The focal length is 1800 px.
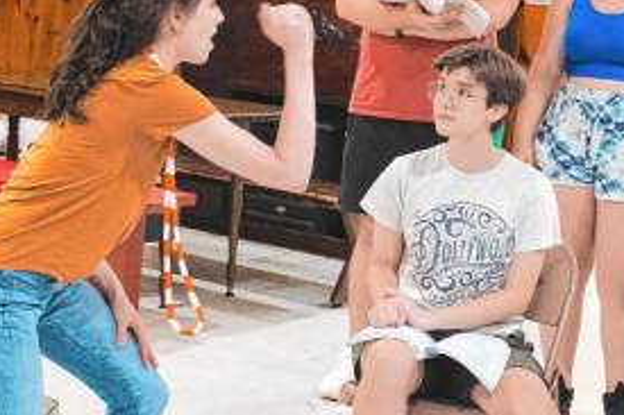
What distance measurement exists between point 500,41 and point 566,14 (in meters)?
2.68

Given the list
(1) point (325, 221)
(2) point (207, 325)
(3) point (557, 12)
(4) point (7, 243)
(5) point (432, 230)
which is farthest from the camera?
(1) point (325, 221)

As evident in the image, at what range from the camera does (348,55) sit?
816cm

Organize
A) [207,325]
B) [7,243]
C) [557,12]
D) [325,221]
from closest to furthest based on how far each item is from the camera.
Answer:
[7,243], [557,12], [207,325], [325,221]

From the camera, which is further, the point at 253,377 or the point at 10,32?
the point at 10,32

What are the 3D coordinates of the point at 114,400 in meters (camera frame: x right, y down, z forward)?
(-0.37, 0.37, 3.43)

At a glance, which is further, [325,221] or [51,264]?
[325,221]

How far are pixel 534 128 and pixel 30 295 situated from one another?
2117 mm

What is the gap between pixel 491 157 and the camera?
12.9 ft

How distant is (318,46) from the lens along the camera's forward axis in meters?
8.28

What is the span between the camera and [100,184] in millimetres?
3185

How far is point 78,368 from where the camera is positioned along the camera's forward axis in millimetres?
3392

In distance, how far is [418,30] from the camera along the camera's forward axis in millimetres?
4766

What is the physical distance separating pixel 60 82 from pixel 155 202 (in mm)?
3195

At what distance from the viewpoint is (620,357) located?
5122 millimetres

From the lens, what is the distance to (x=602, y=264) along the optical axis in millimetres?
4977

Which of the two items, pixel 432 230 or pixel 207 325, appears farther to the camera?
pixel 207 325

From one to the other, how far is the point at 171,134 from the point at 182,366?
8.70 feet

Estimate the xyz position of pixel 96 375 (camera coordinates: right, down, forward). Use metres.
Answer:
(-0.40, 0.31, 3.40)

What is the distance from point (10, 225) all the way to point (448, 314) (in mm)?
1053

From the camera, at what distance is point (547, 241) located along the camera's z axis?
3860 mm

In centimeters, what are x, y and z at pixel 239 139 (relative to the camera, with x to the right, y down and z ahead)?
(-13, -12, 320)

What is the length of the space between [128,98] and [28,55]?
5.68m
